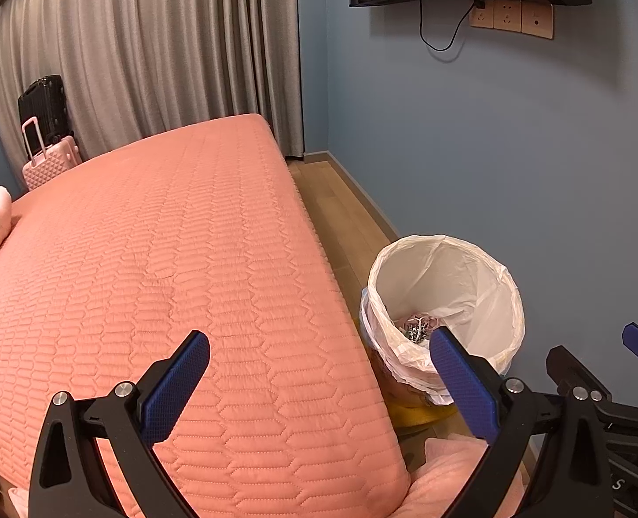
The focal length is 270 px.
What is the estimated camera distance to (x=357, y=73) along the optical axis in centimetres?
104.6

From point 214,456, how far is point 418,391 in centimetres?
26.5

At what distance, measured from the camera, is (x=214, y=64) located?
1.153 metres

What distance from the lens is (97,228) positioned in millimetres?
503

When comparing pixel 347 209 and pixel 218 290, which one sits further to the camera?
pixel 347 209

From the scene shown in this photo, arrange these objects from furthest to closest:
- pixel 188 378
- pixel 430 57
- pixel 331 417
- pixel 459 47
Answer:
pixel 430 57 → pixel 459 47 → pixel 331 417 → pixel 188 378

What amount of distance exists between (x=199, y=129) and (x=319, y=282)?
1004 millimetres

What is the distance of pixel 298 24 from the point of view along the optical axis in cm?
115.1

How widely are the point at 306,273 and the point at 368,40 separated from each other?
108.0cm

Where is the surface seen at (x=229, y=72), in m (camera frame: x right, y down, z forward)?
(-0.520, -1.069, 1.223)

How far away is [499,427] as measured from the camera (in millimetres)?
52

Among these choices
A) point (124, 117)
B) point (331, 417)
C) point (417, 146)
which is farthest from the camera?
point (124, 117)

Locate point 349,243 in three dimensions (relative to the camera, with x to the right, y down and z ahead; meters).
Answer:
(0.133, -0.067, 1.189)

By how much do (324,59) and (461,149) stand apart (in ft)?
3.949

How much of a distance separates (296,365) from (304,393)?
0.036m

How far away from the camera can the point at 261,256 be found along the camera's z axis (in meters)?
0.423

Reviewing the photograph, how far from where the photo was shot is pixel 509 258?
57.0cm

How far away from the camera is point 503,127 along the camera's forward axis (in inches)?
18.58

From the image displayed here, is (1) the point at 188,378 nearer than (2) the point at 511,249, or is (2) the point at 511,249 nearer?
(1) the point at 188,378

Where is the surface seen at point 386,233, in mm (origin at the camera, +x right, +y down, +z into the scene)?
(306, -115, 1208)

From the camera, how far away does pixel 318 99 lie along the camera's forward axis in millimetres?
1515

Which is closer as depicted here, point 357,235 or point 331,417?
point 331,417

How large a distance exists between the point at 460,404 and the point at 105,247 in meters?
0.637
